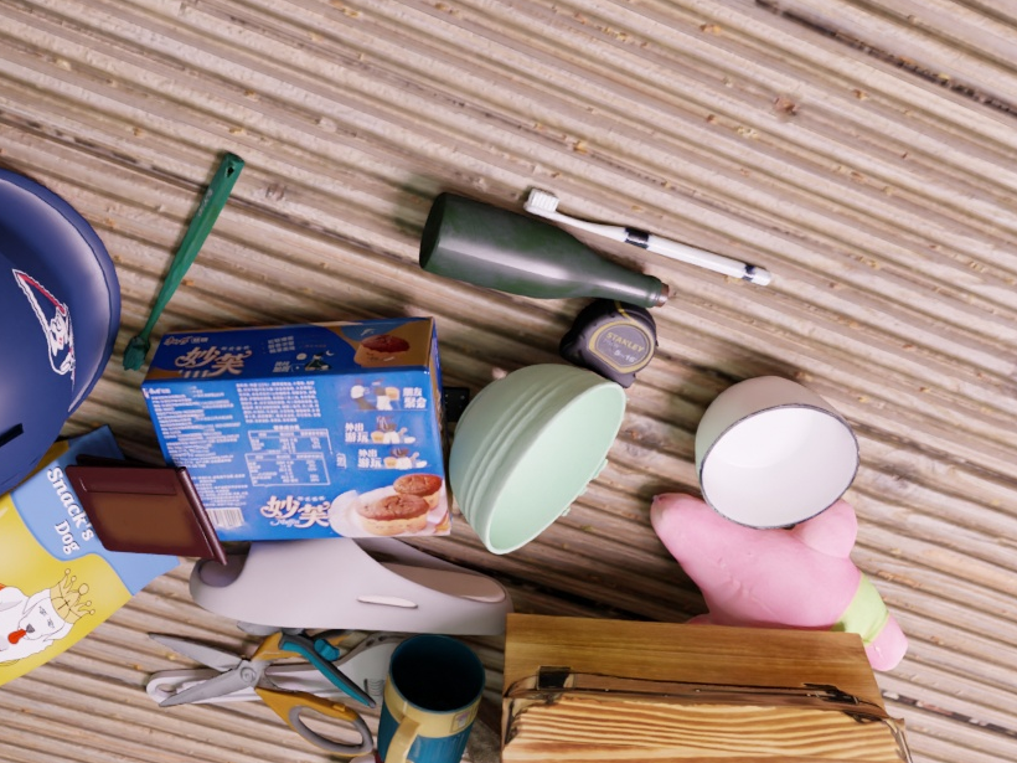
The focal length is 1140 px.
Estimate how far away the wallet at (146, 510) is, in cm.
86.3
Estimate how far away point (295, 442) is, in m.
0.804
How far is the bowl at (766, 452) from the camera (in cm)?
85.6
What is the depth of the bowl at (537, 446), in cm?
83.2
